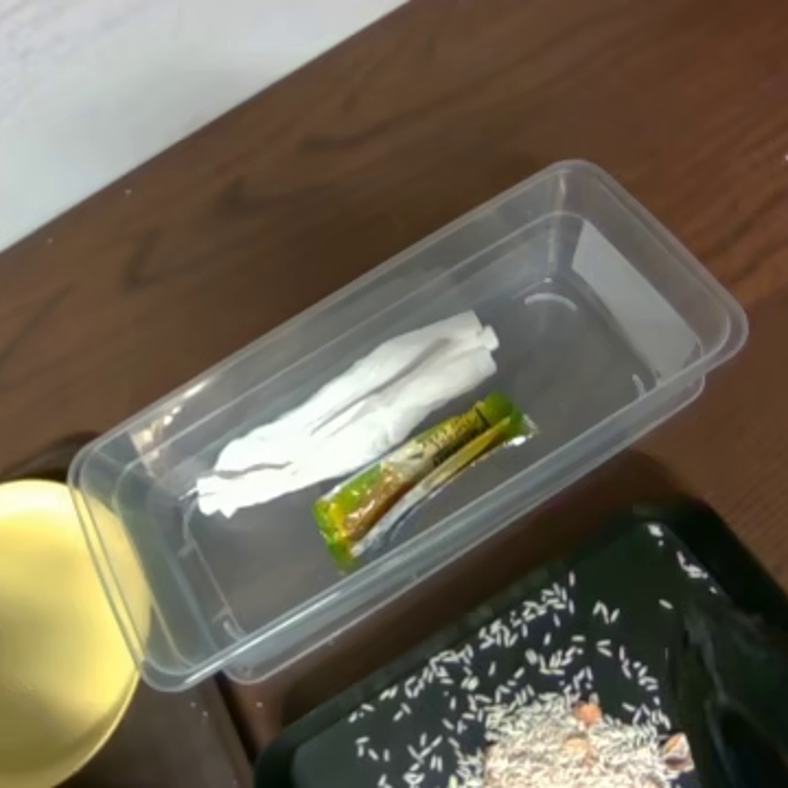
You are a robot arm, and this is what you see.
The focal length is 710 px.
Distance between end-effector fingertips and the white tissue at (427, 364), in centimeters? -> ~33.9 cm
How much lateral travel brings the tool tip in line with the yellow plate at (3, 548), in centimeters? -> Left 20.6 cm
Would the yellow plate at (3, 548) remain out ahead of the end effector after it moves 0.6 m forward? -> No
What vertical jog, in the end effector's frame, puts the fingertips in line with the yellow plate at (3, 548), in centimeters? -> Down 21.9 cm
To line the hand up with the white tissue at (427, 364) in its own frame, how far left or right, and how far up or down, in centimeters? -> Right 6.7 cm, down 9.0 cm
